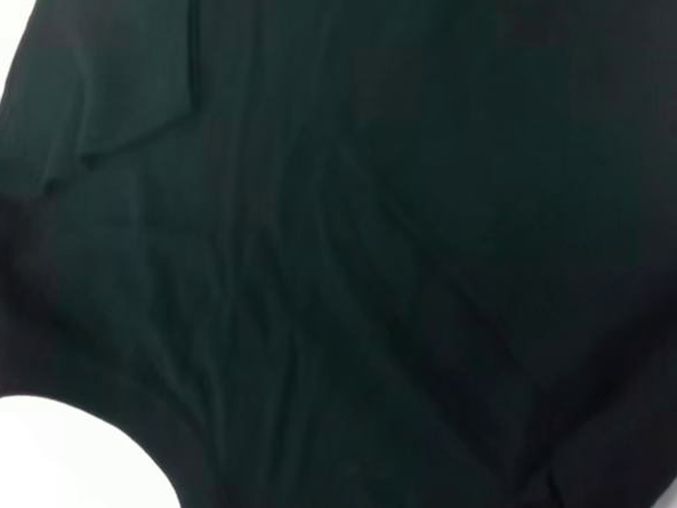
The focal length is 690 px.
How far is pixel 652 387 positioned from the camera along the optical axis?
18.9 cm

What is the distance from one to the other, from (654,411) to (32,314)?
1.065 feet

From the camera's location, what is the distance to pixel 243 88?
31.8 cm

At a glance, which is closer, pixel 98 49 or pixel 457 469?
pixel 457 469

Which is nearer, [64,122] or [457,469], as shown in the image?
[457,469]

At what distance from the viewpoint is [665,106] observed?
0.653 ft

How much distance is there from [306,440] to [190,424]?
0.213ft

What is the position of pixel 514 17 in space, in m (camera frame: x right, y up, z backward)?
(0.060, 0.081, -0.237)

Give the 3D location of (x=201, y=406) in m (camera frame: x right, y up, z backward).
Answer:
(-0.057, -0.064, -0.293)

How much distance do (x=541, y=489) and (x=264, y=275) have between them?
136mm

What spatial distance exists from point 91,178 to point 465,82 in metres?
0.227

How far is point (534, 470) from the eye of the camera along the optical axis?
204 millimetres

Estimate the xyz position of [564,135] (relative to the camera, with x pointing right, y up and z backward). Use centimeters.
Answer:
(7.1, 3.7, -21.6)

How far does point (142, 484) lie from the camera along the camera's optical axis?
12.15 inches

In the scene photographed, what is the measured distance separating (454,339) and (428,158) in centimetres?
6.6

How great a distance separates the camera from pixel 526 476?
8.09 inches

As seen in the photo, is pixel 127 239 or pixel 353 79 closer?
pixel 353 79

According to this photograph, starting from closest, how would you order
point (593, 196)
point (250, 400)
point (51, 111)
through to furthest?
1. point (593, 196)
2. point (250, 400)
3. point (51, 111)

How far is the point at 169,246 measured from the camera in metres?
0.330

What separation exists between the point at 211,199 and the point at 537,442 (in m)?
0.181

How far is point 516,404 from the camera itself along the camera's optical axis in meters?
0.209

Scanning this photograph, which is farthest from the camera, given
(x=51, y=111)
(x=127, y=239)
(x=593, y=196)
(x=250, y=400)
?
(x=51, y=111)

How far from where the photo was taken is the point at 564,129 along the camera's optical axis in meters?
0.217
